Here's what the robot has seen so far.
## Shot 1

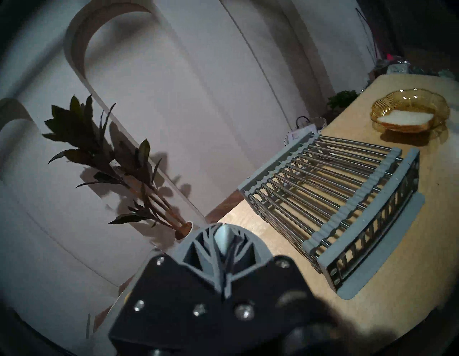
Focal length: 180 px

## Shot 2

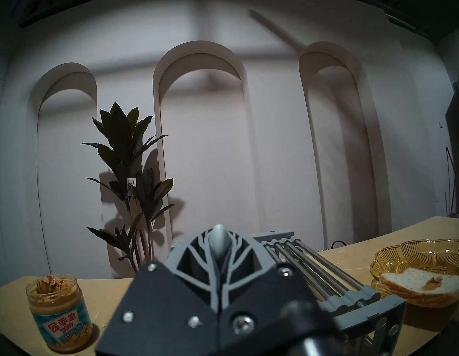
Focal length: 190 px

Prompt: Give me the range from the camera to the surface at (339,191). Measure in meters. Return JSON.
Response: {"value_m": 1.8}

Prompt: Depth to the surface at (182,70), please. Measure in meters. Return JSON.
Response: {"value_m": 1.7}

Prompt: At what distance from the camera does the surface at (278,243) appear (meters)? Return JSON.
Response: {"value_m": 0.3}

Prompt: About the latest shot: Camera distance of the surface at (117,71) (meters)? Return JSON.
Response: {"value_m": 1.5}

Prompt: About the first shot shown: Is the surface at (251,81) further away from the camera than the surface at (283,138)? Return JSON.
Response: {"value": false}

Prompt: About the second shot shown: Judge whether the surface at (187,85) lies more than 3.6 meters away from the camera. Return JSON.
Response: {"value": false}

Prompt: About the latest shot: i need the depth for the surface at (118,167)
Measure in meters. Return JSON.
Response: {"value_m": 1.2}

